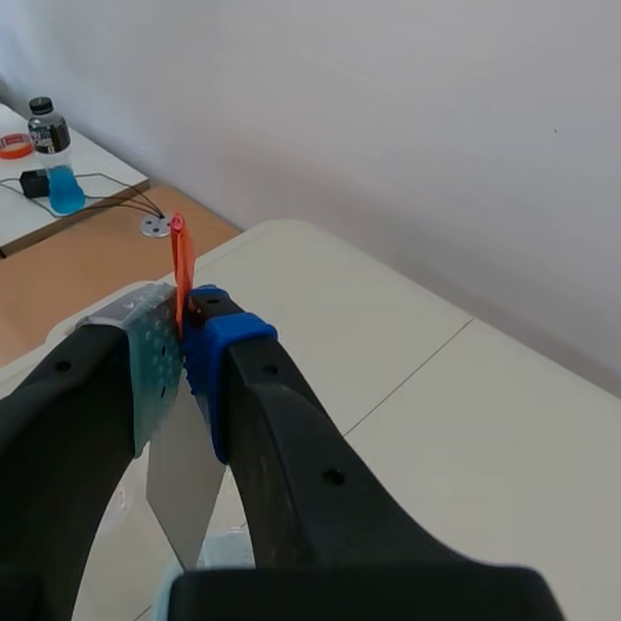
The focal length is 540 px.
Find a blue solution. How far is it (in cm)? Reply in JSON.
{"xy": [66, 193], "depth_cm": 107.0}
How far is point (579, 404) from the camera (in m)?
0.476
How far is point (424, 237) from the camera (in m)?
0.723
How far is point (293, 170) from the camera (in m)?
0.847
